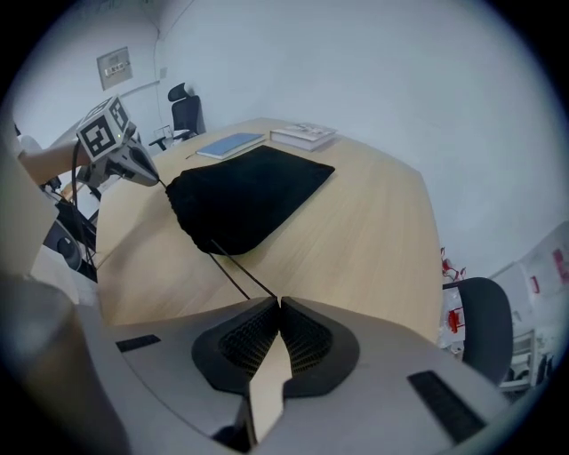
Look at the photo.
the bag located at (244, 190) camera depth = 24.5 cm
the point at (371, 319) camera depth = 6.3 cm
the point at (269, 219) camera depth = 21.0 cm
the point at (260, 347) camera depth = 8.0 cm
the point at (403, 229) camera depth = 21.9 cm
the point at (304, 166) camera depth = 31.2 cm
